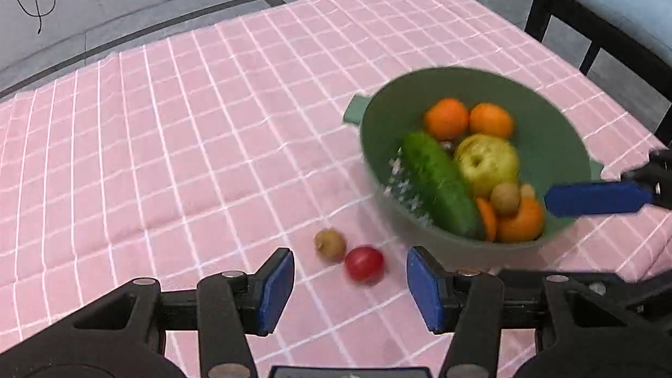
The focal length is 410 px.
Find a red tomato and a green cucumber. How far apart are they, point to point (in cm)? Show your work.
Red tomato: at (364, 262), depth ≈ 30.5 cm
Green cucumber: at (433, 173), depth ≈ 30.7 cm
Gap across the image ≈ 8.6 cm
Depth gap = 30.7 - 30.5 = 0.2 cm
Total distance = √(gap across the image² + depth gap²) = √(8.6² + 0.2²) = 8.6 cm
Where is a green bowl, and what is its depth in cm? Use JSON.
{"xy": [554, 156], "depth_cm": 34.5}
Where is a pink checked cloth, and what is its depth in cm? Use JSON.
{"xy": [177, 158], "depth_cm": 39.7}
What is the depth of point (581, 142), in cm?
31.4
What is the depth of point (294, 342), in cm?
28.1
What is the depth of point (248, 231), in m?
0.344
